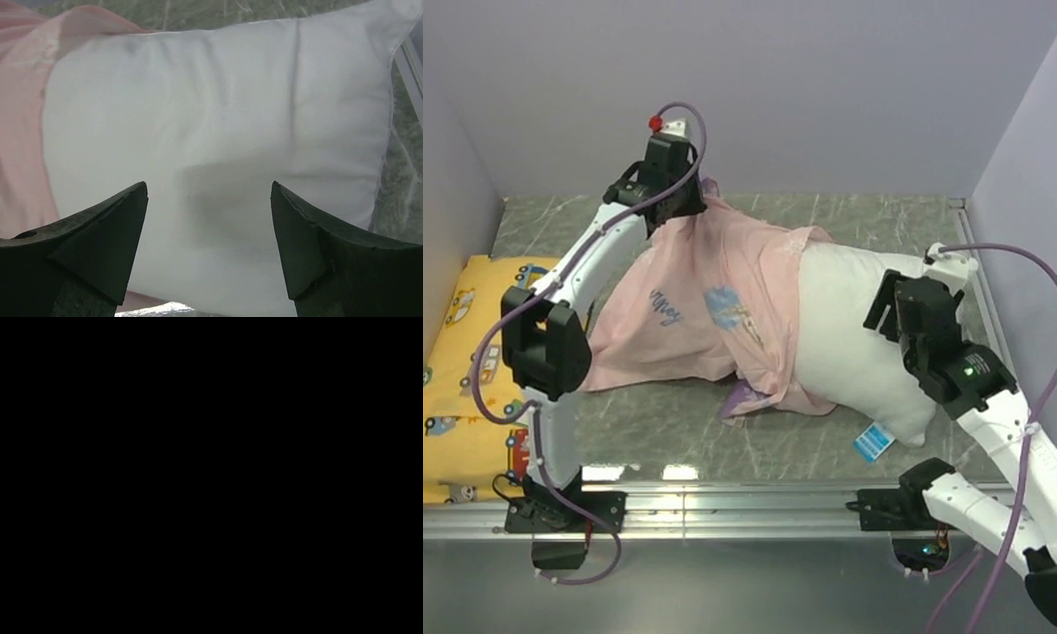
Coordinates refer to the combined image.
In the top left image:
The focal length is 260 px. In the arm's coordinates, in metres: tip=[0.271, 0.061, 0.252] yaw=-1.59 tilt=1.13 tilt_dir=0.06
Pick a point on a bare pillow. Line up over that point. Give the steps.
Bare pillow: at (218, 99)
Where the gripper would land: (221, 197)
Offset right in the image ≈ 0.000 m
Offset up in the image ≈ 0.078 m
Image right, in the arm's axes = (cos(yaw), sin(yaw)) = (cos(-1.59), sin(-1.59)) = (-0.019, -1.000)
Image up, in the arm's axes = (-sin(yaw), cos(yaw)) = (1.000, -0.019)
Move = offset right * image right + offset up * image up = 0.000 * (-0.019, -1.000) + 0.078 * (1.000, -0.019) = (0.078, -0.001) m
New position = tip + move = (0.271, 0.061) + (0.078, -0.001) = (0.349, 0.060) m
Distance to move = sqrt(0.078^2 + (-0.001)^2) = 0.078 m
Already lined up (within 0.02 m)? 0.078 >= 0.02, so no
